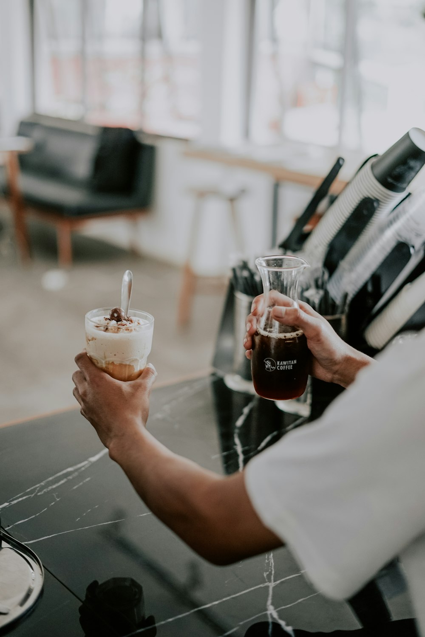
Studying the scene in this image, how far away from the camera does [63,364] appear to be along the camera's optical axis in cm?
345

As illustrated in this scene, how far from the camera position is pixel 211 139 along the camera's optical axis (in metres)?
5.01

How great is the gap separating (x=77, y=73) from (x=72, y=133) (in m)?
1.07

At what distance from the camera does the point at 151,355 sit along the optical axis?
11.7ft

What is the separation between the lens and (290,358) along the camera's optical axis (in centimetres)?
105

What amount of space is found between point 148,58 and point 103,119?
0.89 meters

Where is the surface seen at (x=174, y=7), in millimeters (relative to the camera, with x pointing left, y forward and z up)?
(306, 5367, 2506)

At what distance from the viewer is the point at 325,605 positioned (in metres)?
0.84

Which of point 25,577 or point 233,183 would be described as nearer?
point 25,577

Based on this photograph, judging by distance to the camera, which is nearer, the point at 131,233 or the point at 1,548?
the point at 1,548

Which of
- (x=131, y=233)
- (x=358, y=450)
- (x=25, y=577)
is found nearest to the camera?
(x=358, y=450)

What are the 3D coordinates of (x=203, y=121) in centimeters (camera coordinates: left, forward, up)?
(7, 505, 149)

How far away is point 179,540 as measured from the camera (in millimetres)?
941

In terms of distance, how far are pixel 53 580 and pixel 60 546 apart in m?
0.08

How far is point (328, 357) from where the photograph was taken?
1.07 meters

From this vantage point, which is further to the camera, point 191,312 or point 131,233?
point 131,233

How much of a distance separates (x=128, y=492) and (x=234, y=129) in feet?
14.2

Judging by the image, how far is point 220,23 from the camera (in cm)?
473

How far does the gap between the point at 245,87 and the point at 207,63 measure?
0.33 meters

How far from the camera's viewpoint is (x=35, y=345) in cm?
371

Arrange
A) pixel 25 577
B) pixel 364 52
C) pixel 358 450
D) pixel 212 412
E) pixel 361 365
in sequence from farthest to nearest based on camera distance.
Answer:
pixel 364 52 → pixel 212 412 → pixel 361 365 → pixel 25 577 → pixel 358 450

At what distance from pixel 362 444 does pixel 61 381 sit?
281 cm

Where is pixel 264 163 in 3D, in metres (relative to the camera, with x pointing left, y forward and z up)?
(-0.29, 3.70, 0.86)
